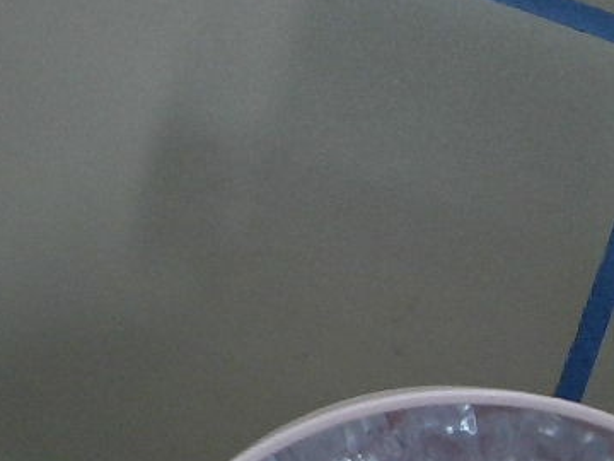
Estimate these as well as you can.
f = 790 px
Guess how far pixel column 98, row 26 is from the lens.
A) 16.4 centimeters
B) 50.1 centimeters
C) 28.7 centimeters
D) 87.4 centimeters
C)
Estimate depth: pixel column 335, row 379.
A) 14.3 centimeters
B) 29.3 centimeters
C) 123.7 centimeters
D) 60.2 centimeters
B)
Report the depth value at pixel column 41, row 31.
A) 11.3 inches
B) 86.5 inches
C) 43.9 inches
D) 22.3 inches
A)
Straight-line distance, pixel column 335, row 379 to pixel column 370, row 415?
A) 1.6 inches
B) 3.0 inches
B)
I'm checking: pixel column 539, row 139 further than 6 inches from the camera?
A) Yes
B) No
A)
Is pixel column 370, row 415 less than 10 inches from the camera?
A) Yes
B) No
A)
